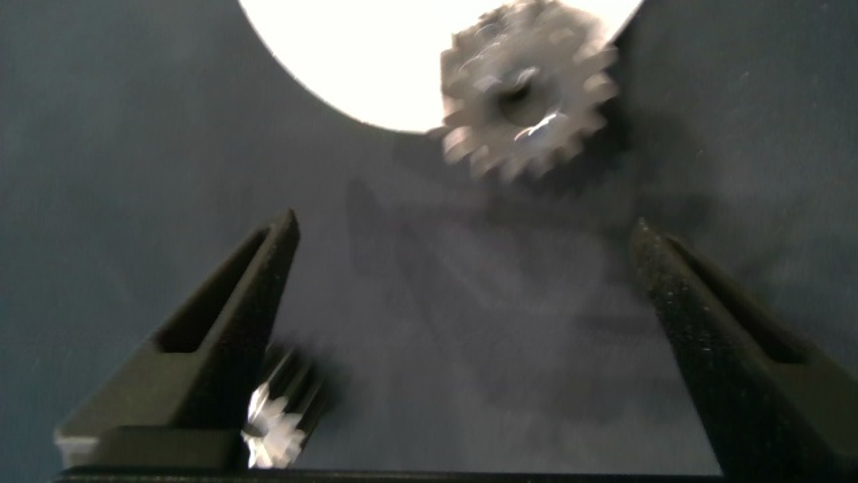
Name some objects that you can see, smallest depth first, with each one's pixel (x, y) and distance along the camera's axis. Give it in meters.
1. metal gear: [523, 86], 0.111 m
2. metal gear: [272, 436], 0.189 m

